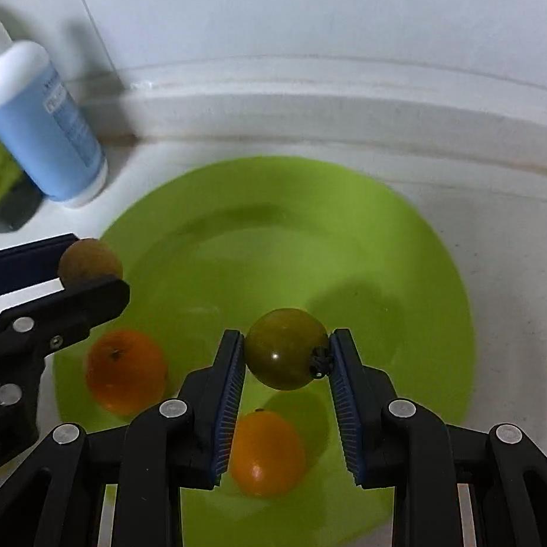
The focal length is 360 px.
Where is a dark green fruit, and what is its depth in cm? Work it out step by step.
Pixel: (282, 340)
Endpoints: (267, 385), (299, 310)
Apparent size = √((299 − 267)² + (385 − 310)²) = 82 px
Physical size ≈ 2.7 cm
Distance = focal length × physical size ÷ apparent size = 360 × 2.7 ÷ 82 = 11.9 cm
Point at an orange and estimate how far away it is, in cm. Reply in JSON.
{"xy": [269, 460], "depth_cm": 12.2}
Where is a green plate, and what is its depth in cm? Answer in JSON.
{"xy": [233, 242], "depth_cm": 21.1}
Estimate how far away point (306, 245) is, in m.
0.20
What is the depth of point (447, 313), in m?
0.16
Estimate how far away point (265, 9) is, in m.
0.19
